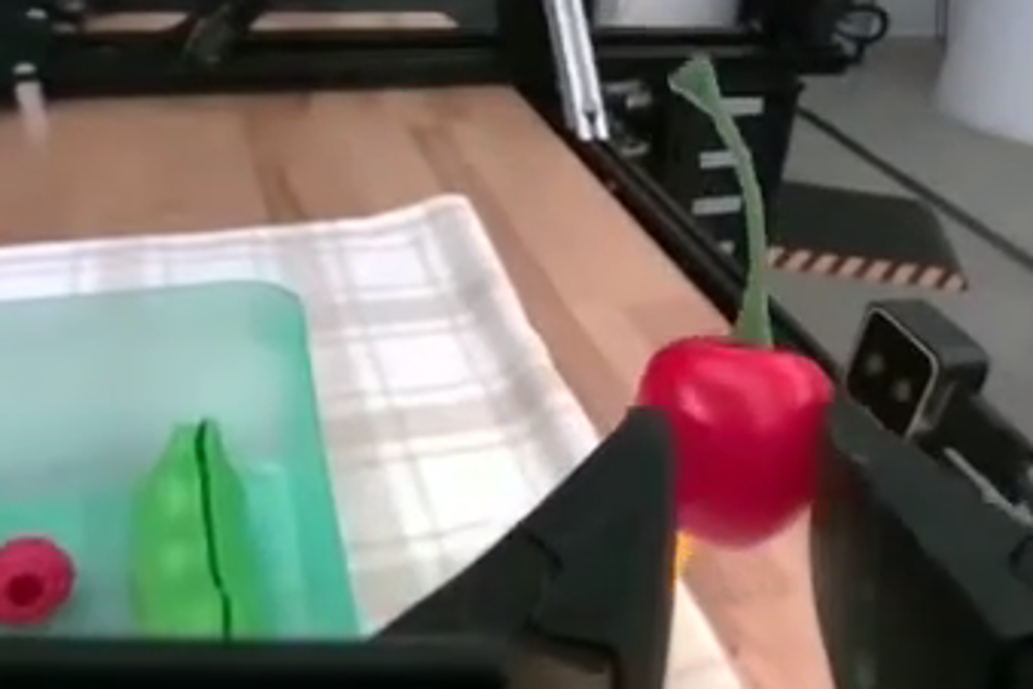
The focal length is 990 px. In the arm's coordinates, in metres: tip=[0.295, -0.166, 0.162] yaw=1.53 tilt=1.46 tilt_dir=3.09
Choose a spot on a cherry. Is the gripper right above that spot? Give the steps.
Cherry: at (735, 440)
Going straight down, the gripper lands at: (745, 454)
Error right in the image ≈ -0.001 m
Error up in the image ≈ -0.001 m
Image right, in the arm's axes = (cos(yaw), sin(yaw)) = (cos(1.53), sin(1.53)) = (0.041, 0.999)
Image up, in the arm's axes = (-sin(yaw), cos(yaw)) = (-0.999, 0.041)
Move = error right * image right + error up * image up = -0.001 * (0.041, 0.999) + (-0.001) * (-0.999, 0.041) = (0.001, -0.001) m
New position = tip + move = (0.295, -0.166) + (0.001, -0.001) = (0.296, -0.167) m
Distance to move = sqrt(0.001^2 + (-0.001)^2) = 0.001 m
Lined up (within 0.02 m)? 0.001 < 0.02, so yes
